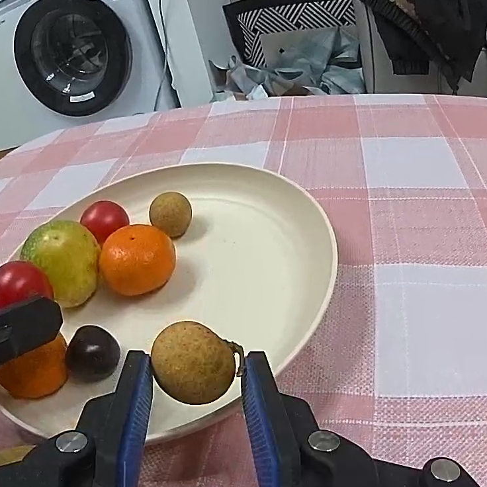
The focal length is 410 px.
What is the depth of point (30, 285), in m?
0.159
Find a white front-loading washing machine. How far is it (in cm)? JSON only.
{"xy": [79, 49], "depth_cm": 139.5}
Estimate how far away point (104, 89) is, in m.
1.274
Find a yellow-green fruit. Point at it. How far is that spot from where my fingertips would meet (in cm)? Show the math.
Where the fingertips would meet: at (199, 379), depth ≈ 12.9 cm
Yellow-green fruit: at (61, 249), depth ≈ 20.2 cm
Forward = object depth − fingertip depth = 20.2 − 12.9 = 7.3 cm
Right of the fingertips ≈ -7.1 cm
Down from the fingertips ≈ -4.6 cm
Distance = √(forward² + right² + down²) = √(7.3² + (-7.1)² + (-4.6)²) = 11.2 cm
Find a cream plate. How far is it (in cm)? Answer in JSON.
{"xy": [255, 272], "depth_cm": 21.3}
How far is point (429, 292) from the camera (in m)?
0.177
